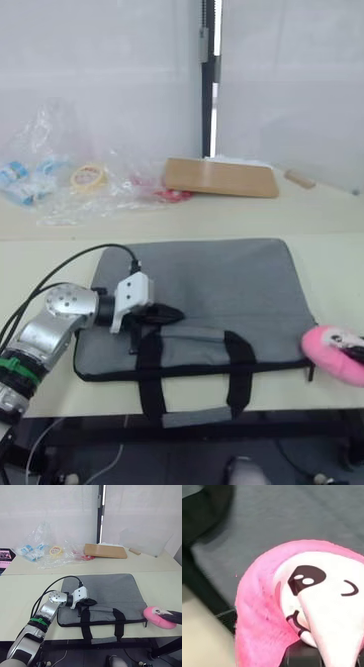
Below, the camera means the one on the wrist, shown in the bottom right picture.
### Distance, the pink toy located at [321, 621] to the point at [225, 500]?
15cm

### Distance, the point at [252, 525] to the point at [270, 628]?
12cm

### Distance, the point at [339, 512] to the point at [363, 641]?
14cm

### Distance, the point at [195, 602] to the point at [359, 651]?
16cm

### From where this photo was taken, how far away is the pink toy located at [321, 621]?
8cm

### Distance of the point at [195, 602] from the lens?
22cm

